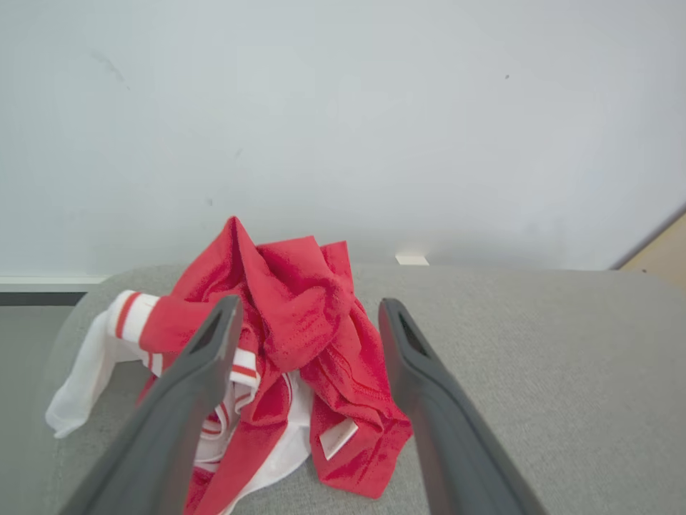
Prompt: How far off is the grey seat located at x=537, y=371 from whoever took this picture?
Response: It's about 0.353 m away.

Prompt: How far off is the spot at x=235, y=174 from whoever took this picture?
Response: It's about 0.501 m away.

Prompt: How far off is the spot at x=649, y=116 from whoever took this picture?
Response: It's about 0.609 m away.

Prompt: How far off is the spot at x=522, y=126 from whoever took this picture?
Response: It's about 0.566 m away.

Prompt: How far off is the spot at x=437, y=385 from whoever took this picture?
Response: It's about 0.077 m away.

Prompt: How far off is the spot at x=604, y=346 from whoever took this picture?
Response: It's about 0.420 m away.

